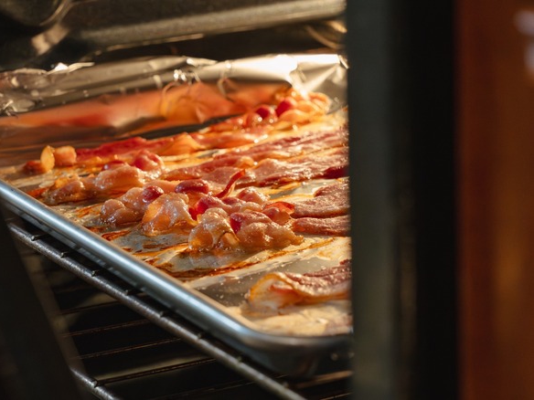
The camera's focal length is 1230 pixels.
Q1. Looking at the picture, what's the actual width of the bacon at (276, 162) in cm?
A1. 3.2 cm.

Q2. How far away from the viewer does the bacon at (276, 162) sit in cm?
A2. 90.7 cm.

